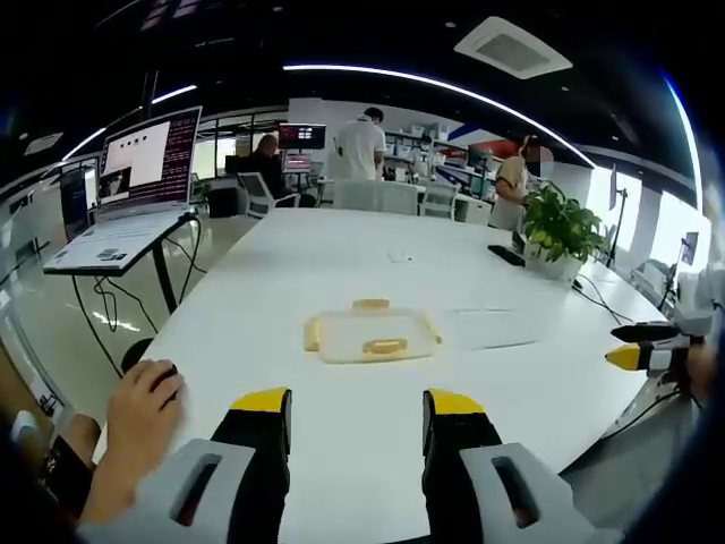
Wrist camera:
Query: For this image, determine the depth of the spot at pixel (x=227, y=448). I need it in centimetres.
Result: around 5 cm
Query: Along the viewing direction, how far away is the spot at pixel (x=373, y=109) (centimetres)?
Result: around 229 cm
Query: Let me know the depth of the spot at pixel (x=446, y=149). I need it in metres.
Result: around 5.10 m
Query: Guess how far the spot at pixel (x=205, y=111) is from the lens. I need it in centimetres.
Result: around 389 cm
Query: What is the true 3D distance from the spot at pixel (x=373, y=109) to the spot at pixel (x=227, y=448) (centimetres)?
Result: around 305 cm
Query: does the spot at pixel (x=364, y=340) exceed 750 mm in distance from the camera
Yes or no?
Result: no
